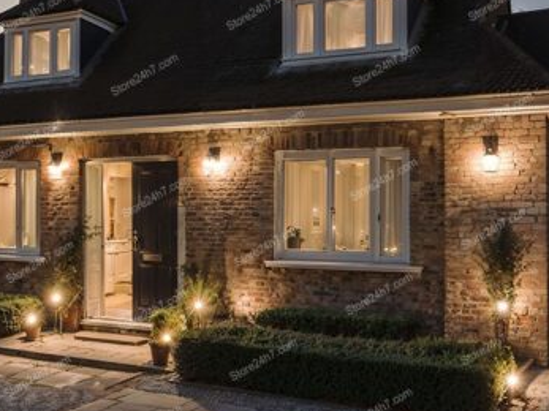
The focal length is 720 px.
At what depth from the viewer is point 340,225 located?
1055 cm

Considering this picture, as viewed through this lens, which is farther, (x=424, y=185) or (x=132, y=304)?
(x=132, y=304)

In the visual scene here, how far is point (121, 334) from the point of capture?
11.4m

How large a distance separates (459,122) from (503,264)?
1.90 meters

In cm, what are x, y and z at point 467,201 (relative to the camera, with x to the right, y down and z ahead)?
(248, -6, 964)

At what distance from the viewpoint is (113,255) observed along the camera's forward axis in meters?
13.5

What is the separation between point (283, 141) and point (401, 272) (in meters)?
2.48

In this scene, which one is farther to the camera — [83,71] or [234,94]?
[83,71]

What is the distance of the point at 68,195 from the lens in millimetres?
12025

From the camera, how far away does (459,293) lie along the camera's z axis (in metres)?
9.71

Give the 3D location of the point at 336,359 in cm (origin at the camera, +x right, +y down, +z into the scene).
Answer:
(66, 168, 811)

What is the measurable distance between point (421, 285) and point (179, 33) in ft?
21.2

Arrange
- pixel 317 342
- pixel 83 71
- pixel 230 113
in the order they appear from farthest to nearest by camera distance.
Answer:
pixel 83 71 → pixel 230 113 → pixel 317 342

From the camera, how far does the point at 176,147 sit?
11245 mm

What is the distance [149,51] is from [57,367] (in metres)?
6.02

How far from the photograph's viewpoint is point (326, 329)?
9.75 meters

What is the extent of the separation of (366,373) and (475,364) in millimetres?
1109

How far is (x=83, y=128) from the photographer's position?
37.9ft

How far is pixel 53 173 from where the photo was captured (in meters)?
12.1

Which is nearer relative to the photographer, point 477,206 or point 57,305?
point 477,206

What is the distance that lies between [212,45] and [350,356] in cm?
654

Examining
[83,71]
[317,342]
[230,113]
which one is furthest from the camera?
[83,71]

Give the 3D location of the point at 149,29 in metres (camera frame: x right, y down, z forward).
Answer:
(-2.42, -3.41, 13.63)
